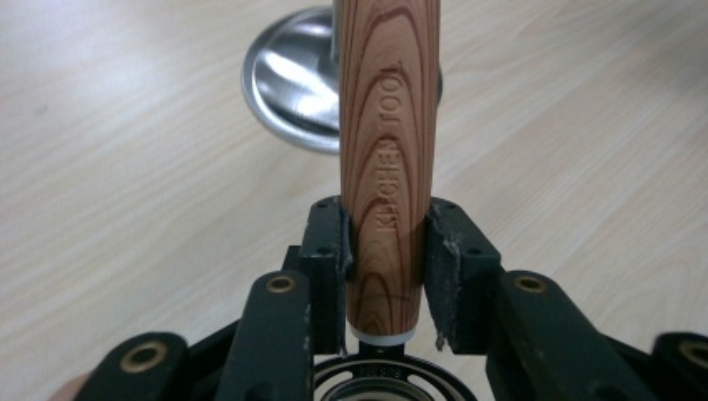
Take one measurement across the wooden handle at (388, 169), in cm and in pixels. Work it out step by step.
True size ≈ 2.3 cm
Edge pixels: (341, 169), (431, 169)
Apparent size = 431 − 341 = 90 px
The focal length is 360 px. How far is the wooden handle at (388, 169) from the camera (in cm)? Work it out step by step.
Depth = focal length × true size / apparent size = 360 × 2.3 / 90 = 9.2 cm
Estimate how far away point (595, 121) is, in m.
0.270
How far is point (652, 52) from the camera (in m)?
0.310
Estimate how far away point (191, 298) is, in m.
0.193
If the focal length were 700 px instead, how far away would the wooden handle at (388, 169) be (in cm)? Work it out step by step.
Depth = focal length × true size / apparent size = 700 × 2.3 / 90 = 17.9 cm
